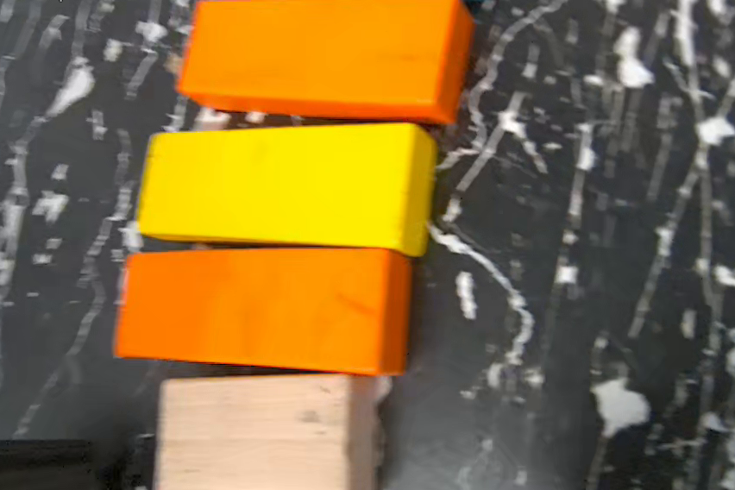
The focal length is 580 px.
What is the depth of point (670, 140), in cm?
13.5
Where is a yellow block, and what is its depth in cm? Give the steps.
Position in the image: (291, 185)
Edge pixels: (282, 243), (290, 127)
Span in the image = √((290 - 282)² + (243 - 127)²) = 116 px
Actual span ≈ 2.9 cm
Depth = focal length × actual span / span in the image = 580 × 2.9 / 116 = 14.5 cm
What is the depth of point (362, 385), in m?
0.143
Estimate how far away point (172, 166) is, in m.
0.170
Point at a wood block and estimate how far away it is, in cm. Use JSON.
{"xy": [365, 56], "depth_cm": 15.4}
